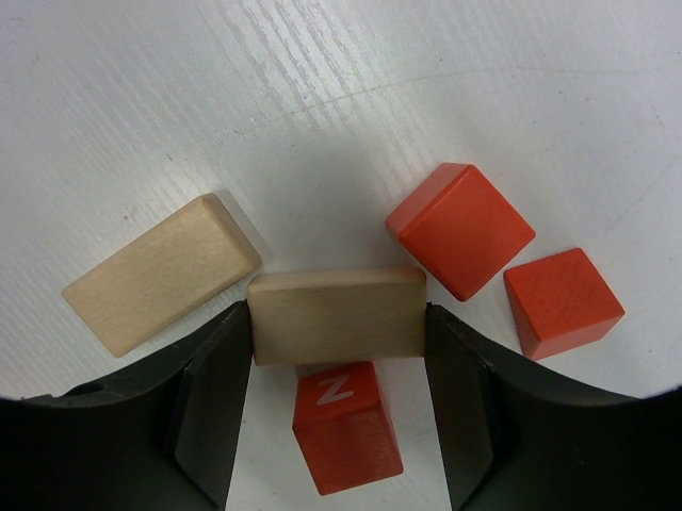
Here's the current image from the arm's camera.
the lettered red cube at (346, 426) / the tan block at (336, 314) distance	4 centimeters
the lettered red cube span across	3 centimeters
range to the lettered red cube	13 centimeters
